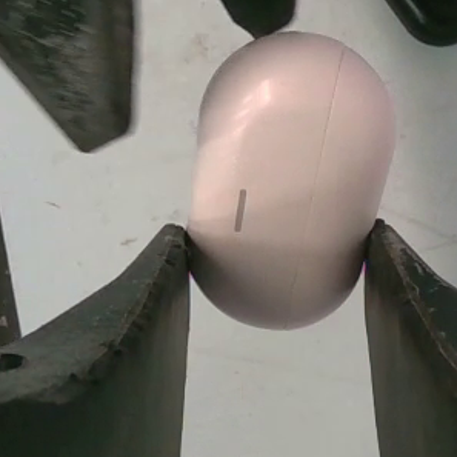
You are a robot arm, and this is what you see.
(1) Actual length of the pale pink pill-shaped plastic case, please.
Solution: 2.5 inches
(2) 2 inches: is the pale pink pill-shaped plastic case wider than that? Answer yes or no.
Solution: no
